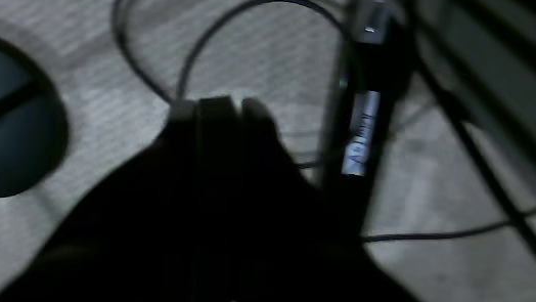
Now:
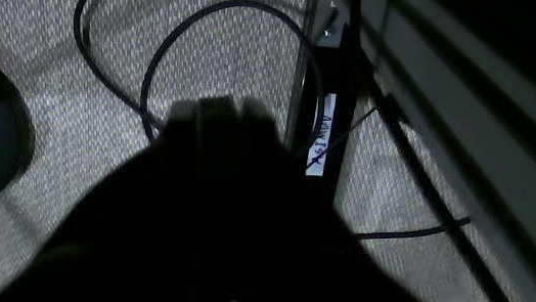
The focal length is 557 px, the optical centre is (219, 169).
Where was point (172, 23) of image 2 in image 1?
[210, 17]
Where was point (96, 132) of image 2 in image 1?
[132, 127]
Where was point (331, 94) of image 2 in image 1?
[372, 92]
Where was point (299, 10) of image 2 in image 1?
[339, 6]
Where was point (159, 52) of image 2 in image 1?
[196, 47]
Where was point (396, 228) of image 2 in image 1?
[436, 228]
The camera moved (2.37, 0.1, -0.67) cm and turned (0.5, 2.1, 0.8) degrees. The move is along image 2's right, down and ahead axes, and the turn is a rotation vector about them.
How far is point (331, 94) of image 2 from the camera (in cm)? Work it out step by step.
In image 1: (372, 92)
Lens distortion: small
With the camera's turn undone = (372, 92) rotated by (-0.5, -2.1, -0.8) degrees = (349, 96)
Disparity in x = 349 - 331 = 18 px
Pixels from centre = 349 - 219 = 130 px
Depth = (focal length * move right - pixels from centre * move ahead) / disparity = (557 * 2.37 - 130 * (-0.67)) / 18 = (1320.09 - (-87.1)) / 18 = 1407.19 / 18 = 78.2 cm
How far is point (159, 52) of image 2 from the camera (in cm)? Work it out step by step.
In image 1: (196, 47)
Lens distortion: small
With the camera's turn undone = (196, 47) rotated by (-0.5, -2.1, -0.8) degrees = (174, 52)
Disparity in x = 174 - 159 = 15 px
Pixels from centre = 174 - 219 = -45 px
Depth = (focal length * move right - pixels from centre * move ahead) / disparity = (557 * 2.37 - (-45) * (-0.67)) / 15 = (1320.09 - 30.15) / 15 = 1289.94 / 15 = 86.0 cm
